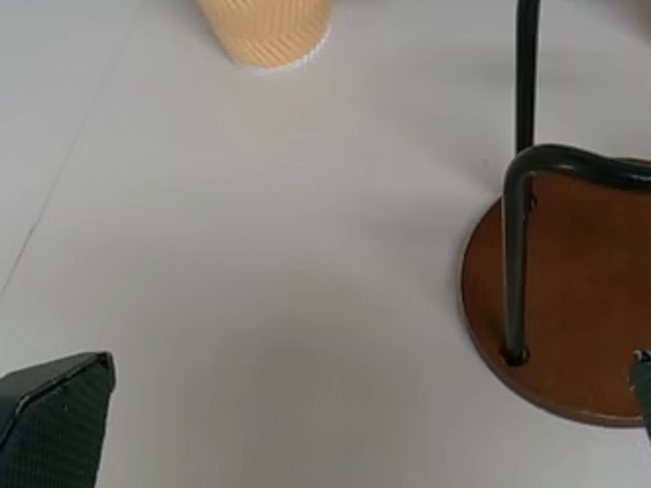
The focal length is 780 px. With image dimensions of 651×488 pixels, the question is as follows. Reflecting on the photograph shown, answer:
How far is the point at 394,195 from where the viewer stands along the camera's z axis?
1.064 ft

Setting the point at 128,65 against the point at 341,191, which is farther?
the point at 128,65

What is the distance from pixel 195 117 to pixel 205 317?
11.1cm

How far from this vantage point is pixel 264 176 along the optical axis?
0.348 metres

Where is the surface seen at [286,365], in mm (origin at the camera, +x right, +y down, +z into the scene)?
(-15, 46, 293)

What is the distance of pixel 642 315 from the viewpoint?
0.264 meters

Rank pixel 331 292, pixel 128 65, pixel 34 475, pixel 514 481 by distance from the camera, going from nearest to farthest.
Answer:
pixel 34 475 < pixel 514 481 < pixel 331 292 < pixel 128 65

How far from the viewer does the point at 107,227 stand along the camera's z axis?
351 millimetres

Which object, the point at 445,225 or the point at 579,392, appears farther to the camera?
the point at 445,225

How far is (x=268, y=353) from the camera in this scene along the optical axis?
297 millimetres

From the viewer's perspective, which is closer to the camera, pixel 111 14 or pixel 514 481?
pixel 514 481

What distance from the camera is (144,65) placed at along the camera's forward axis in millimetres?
402

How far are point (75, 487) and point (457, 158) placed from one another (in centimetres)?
26.3

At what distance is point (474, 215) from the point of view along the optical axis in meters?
0.310

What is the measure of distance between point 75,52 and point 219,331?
0.199 metres

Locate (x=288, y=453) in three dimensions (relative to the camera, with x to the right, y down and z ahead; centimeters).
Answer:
(-1.3, 7.6, 27.4)

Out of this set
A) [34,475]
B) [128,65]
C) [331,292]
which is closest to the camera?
[34,475]

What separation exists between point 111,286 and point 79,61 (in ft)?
0.477

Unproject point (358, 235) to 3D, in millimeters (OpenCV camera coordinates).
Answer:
(13, -3, 318)

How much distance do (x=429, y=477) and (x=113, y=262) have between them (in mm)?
168

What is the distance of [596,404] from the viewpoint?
252mm

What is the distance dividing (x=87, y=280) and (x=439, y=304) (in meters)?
0.154

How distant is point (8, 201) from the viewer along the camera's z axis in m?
0.373
